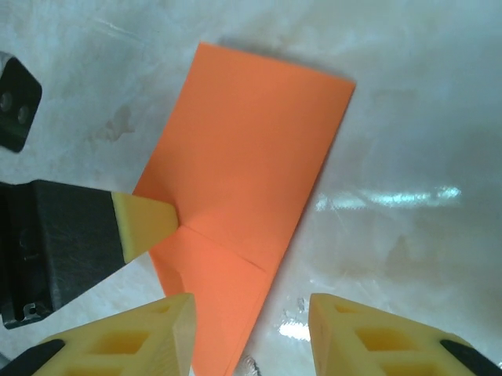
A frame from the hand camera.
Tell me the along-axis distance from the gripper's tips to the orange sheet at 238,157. ~9.4 centimetres
